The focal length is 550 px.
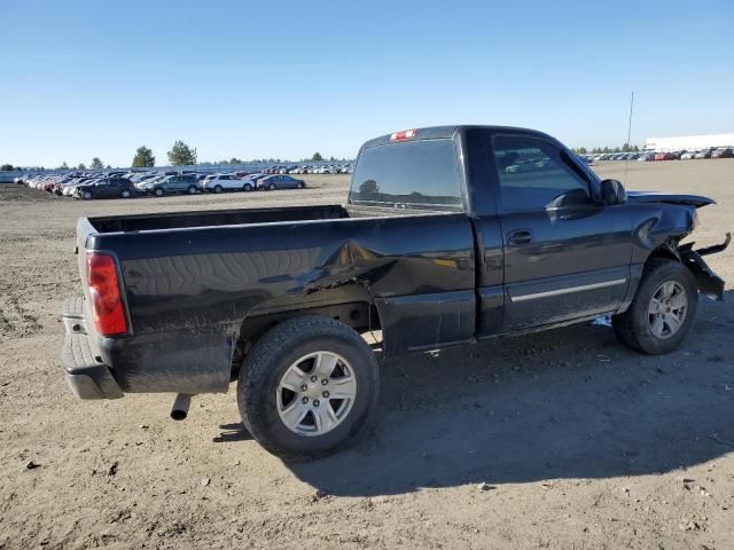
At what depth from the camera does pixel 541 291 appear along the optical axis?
13.6ft

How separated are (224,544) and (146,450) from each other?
3.92 feet

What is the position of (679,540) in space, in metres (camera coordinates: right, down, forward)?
(1.46, 1.24, 2.59)

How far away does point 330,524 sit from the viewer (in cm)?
279

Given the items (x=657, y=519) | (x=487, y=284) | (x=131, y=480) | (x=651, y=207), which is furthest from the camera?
(x=651, y=207)

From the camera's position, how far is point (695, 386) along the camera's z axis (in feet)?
14.0

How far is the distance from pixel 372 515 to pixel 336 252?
1478 millimetres

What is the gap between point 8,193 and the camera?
45125 mm

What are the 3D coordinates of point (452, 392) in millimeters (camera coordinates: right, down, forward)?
(667, 918, 4324)

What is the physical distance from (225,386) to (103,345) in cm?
71

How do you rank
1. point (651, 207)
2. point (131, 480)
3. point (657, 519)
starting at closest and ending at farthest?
point (657, 519) < point (131, 480) < point (651, 207)

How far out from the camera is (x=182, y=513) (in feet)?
9.52

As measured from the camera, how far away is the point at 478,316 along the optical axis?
3.92 meters

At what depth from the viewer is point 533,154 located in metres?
4.30

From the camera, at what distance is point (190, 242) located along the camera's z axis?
9.90 feet

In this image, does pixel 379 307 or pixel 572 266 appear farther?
pixel 572 266

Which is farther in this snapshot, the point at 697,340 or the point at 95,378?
the point at 697,340

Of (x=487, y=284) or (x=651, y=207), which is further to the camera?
(x=651, y=207)

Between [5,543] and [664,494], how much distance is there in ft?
11.0

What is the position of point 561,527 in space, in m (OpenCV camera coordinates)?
(0.95, 1.24, 2.71)

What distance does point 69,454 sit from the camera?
11.5 feet

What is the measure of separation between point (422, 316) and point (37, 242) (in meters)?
14.6

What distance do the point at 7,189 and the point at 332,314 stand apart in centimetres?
5706
